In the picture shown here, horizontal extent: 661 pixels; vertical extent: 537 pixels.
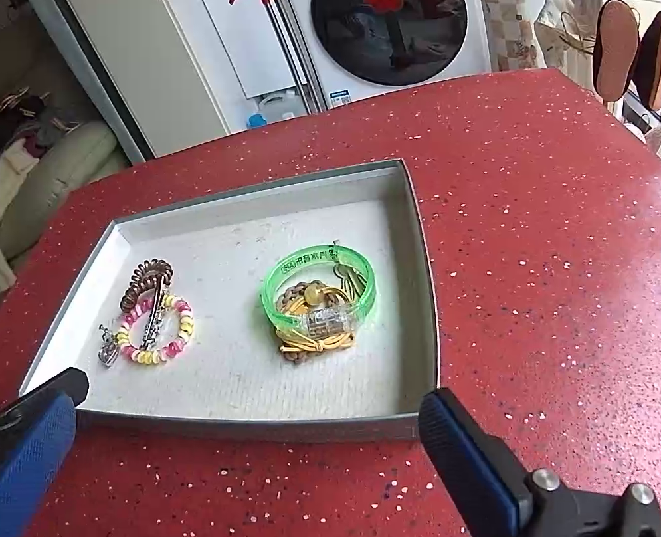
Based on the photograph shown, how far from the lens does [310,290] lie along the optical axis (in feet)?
0.879

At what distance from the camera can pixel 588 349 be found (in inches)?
8.13

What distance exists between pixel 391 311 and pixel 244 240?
0.150 meters

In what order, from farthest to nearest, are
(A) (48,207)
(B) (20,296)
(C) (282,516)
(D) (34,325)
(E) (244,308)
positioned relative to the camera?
(A) (48,207) > (B) (20,296) > (D) (34,325) > (E) (244,308) > (C) (282,516)

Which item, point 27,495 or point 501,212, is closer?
point 27,495

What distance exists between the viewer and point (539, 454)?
0.176 m

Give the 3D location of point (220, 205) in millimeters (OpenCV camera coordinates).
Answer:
(-98, -57, 354)

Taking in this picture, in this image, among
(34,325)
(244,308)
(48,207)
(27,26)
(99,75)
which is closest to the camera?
(244,308)

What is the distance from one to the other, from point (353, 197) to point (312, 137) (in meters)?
0.148

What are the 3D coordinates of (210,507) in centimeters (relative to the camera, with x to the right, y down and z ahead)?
(-6.1, 13.4, 19.2)

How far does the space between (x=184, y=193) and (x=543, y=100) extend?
1.430 ft

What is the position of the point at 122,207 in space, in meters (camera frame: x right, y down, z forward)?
(-0.259, -0.079, 0.463)

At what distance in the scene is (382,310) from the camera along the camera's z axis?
10.31 inches

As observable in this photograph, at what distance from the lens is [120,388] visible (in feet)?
0.851

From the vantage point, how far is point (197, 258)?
0.344 metres

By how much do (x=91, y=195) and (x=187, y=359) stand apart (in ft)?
1.332

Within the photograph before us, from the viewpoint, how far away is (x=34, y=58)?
108.5 cm

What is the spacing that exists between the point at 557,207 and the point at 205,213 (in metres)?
0.306

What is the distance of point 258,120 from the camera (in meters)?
1.288

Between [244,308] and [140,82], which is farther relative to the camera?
[140,82]

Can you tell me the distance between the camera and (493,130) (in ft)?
1.248

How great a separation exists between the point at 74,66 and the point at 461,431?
51.04 inches
